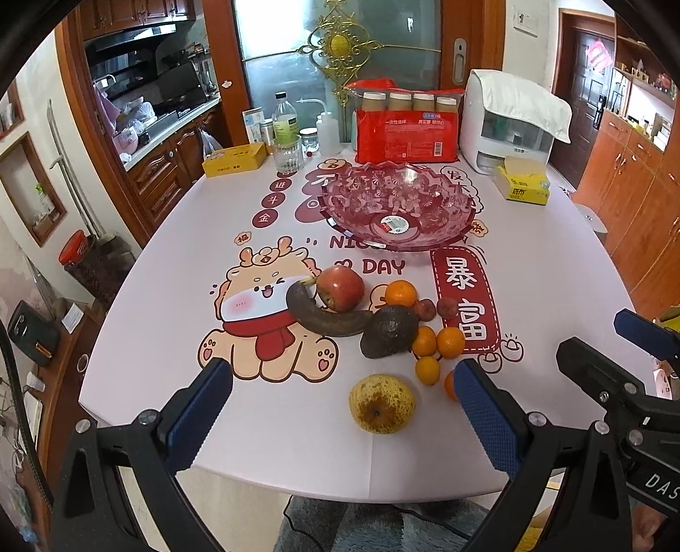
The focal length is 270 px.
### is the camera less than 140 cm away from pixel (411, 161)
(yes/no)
yes

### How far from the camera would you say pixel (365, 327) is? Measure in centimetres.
32.2 cm

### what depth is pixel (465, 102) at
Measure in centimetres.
58.1 cm

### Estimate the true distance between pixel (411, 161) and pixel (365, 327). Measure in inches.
20.8 in

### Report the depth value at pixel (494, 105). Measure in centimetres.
45.8 cm

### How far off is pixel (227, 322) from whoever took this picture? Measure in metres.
0.384 m

